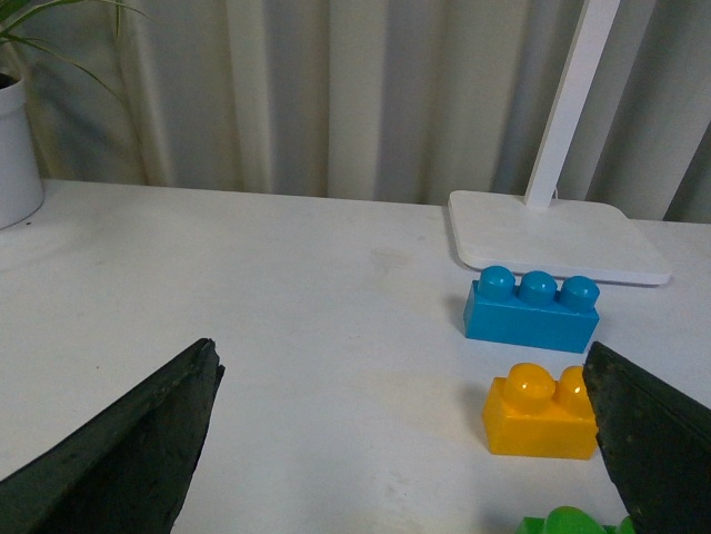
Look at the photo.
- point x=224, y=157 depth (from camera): 0.626 m.
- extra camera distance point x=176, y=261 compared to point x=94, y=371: 0.120 m.
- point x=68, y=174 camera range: 0.631 m.
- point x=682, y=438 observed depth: 0.073 m.
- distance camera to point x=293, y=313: 0.383 m.
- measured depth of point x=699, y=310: 0.419 m.
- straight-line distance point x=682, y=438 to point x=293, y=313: 0.329 m.
